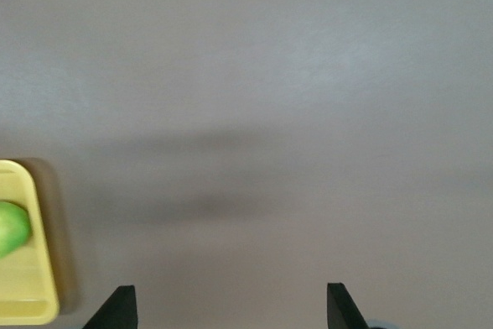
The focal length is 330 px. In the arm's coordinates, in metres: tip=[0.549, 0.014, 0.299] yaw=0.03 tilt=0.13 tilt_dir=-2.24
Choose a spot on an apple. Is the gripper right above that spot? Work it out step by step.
Apple: pixel (2, 230)
Where the gripper would land: (261, 169)
Offset right in the image ~ -0.352 m
Offset up in the image ~ -0.073 m
Image right, in the arm's axes = (cos(yaw), sin(yaw)) = (cos(0.03), sin(0.03)) = (1.000, 0.030)
Image up, in the arm's axes = (-sin(yaw), cos(yaw)) = (-0.030, 1.000)
Move = offset right * image right + offset up * image up = -0.352 * (1.000, 0.030) + (-0.073) * (-0.030, 1.000) = (-0.350, -0.084) m
New position = tip + move = (0.549, 0.014) + (-0.350, -0.084) = (0.199, -0.070) m
Distance to move = sqrt((-0.350)**2 + (-0.084)**2) = 0.360 m
Lined up (within 0.02 m)? 0.360 >= 0.02, so no
